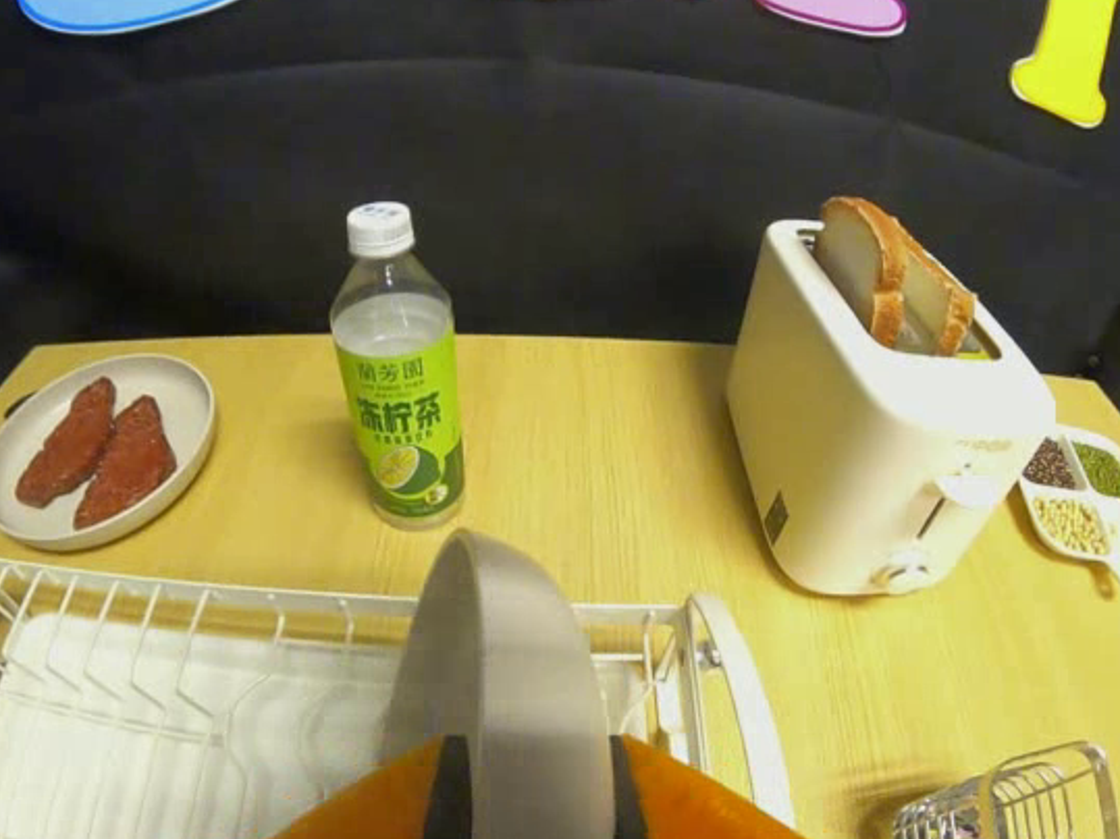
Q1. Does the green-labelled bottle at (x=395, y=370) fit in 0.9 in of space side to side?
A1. no

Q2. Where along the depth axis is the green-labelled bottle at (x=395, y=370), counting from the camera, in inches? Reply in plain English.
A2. The green-labelled bottle at (x=395, y=370) is at a depth of 12.0 in.

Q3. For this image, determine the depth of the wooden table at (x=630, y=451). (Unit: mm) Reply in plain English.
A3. The depth of the wooden table at (x=630, y=451) is 444 mm.

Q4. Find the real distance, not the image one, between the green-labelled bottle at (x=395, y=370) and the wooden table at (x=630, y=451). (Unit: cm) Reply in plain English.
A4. The real-world distance between the green-labelled bottle at (x=395, y=370) and the wooden table at (x=630, y=451) is approximately 19.1 cm.

